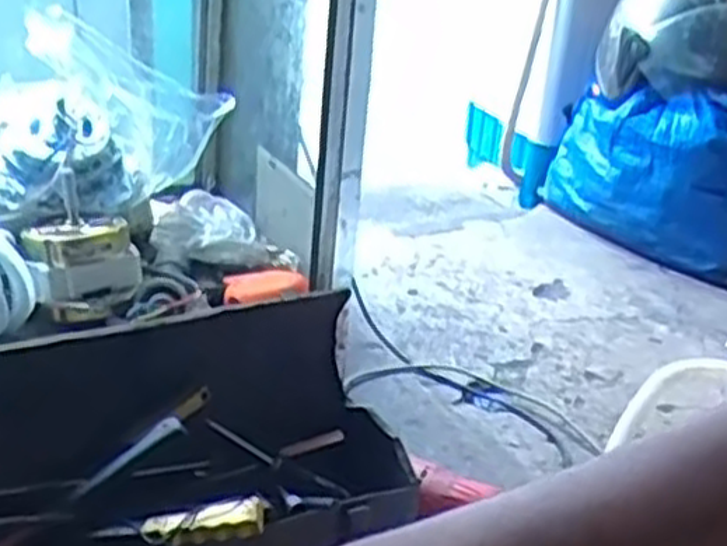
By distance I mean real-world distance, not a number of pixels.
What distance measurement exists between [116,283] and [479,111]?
129.0 centimetres

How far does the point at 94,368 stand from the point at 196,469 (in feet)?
0.47

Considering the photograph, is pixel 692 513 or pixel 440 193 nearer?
pixel 692 513

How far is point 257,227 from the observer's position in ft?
4.21

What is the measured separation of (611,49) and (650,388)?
0.70m

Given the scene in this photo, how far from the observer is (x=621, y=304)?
63.18 inches

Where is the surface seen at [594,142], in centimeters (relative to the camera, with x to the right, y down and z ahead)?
(41.3, -23.4, 177.7)

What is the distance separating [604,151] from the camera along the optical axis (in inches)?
69.13

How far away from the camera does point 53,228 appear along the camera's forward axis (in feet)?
3.52

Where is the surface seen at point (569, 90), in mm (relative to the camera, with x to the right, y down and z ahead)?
(385, -341, 1865)

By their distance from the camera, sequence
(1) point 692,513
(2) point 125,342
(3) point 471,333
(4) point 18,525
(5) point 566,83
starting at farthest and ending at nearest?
(5) point 566,83 > (3) point 471,333 > (2) point 125,342 > (4) point 18,525 > (1) point 692,513

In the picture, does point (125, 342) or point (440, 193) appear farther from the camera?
point (440, 193)

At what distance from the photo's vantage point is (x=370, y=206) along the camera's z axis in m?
1.95

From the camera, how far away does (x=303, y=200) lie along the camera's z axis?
3.886ft

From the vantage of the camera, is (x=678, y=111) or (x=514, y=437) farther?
(x=678, y=111)

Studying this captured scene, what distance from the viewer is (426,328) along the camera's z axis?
150.3 centimetres

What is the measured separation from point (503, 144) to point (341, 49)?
1172mm

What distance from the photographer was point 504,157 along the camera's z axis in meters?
2.11

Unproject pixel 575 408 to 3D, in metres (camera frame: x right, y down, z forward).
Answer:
(0.288, 0.184, 1.345)

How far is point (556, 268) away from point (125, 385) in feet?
3.11

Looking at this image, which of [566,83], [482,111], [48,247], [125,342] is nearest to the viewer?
[125,342]

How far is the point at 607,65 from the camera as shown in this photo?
1.76 m

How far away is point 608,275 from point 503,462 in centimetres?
60.3
